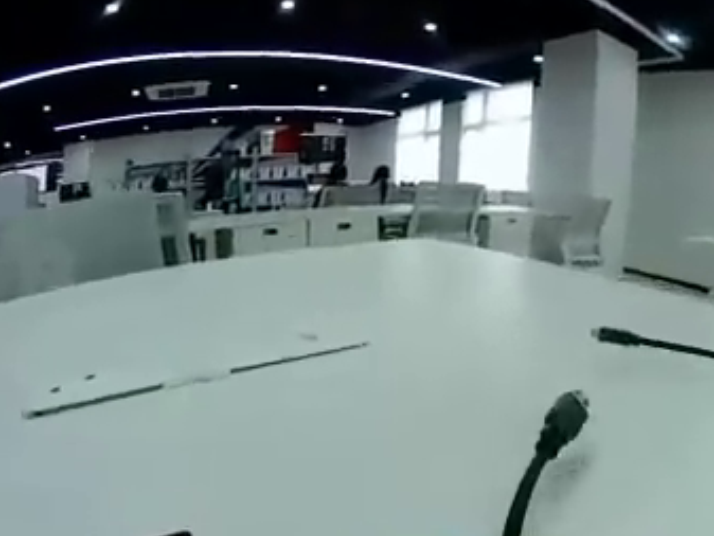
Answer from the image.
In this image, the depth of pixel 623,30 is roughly 343 centimeters.
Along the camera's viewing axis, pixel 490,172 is 594 centimeters out.
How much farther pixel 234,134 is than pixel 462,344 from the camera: 628 centimeters.
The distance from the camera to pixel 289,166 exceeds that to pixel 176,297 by 532 centimeters.
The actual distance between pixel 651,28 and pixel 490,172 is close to 309 centimeters.
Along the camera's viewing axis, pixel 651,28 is 315 centimeters out.
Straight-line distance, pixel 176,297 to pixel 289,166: 555 centimeters.
